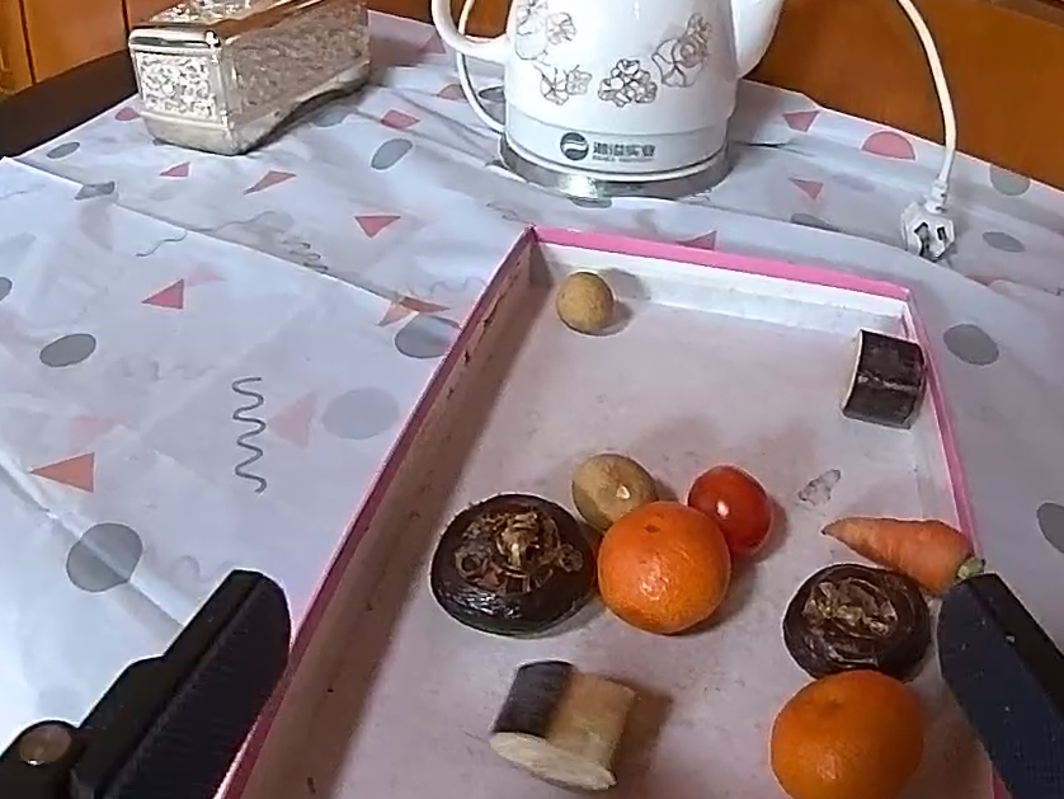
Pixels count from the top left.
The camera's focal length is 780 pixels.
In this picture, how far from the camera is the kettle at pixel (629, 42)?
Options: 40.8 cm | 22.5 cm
40.8 cm
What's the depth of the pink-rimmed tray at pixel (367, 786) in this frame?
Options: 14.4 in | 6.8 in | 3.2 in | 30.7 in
6.8 in
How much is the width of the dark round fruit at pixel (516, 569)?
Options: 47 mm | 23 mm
47 mm
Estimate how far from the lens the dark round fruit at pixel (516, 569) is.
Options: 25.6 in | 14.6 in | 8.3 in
8.3 in
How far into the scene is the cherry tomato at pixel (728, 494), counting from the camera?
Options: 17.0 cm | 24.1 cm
24.1 cm
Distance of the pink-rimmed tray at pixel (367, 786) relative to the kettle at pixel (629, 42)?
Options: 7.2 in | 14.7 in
14.7 in
